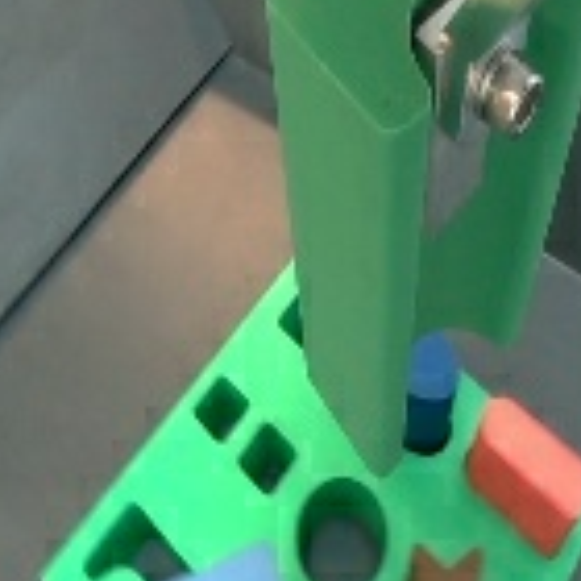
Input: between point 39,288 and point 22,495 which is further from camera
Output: point 39,288
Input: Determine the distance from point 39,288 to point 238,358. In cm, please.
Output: ~18.7 cm
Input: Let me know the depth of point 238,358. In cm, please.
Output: ~42.3 cm
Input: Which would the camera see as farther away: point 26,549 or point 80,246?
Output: point 80,246
